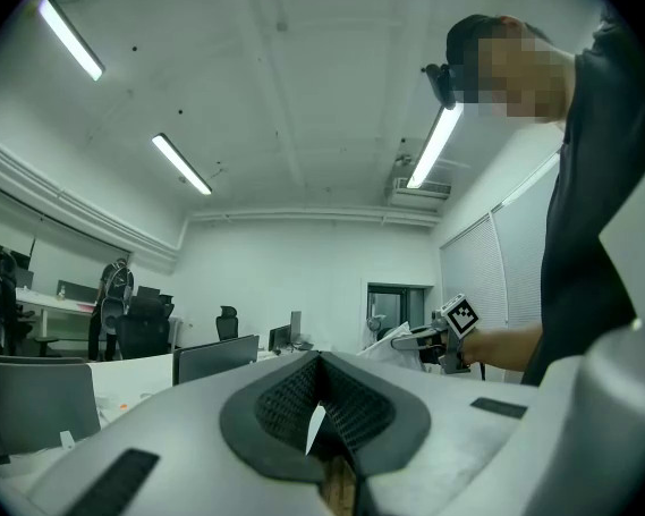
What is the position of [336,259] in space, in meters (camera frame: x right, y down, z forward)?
(0.239, 0.019, 2.999)

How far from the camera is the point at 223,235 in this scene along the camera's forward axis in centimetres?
336.3

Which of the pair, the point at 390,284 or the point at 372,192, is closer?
the point at 390,284

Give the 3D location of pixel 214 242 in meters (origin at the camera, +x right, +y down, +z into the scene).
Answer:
(-2.308, -0.365, 3.333)

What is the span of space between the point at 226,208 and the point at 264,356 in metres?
3.02

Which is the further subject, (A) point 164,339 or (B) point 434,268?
(B) point 434,268

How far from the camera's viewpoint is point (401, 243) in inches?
118.45

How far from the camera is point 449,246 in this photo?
95.21 inches

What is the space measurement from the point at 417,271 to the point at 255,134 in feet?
11.30

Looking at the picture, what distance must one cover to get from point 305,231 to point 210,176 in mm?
2214

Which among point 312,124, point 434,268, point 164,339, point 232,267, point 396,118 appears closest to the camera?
point 164,339

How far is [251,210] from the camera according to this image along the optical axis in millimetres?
3022

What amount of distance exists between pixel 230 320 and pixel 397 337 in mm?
2579

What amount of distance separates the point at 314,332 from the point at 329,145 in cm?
295.4

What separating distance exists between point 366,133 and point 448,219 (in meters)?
1.85

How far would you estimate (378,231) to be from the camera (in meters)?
3.11

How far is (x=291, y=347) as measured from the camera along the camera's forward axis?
194.0 cm

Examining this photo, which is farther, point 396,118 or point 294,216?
point 294,216

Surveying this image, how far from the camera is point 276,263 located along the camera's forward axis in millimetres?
3062

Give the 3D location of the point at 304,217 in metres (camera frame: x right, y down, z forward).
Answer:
(-0.321, -0.730, 3.015)

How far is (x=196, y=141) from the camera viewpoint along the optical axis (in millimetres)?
2121

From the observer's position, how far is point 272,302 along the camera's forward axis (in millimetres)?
2843

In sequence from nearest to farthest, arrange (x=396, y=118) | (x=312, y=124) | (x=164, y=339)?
1. (x=164, y=339)
2. (x=396, y=118)
3. (x=312, y=124)
